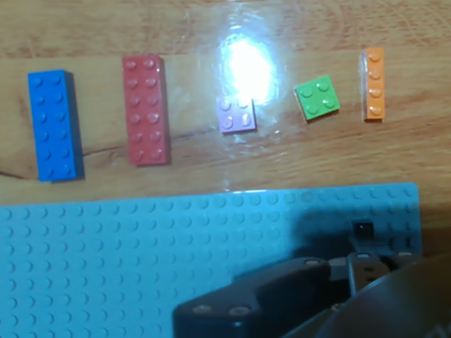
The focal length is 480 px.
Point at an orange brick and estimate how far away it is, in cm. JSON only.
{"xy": [374, 58], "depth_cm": 21.8}
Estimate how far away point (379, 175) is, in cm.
22.6
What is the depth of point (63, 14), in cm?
22.3
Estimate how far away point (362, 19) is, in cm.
22.6
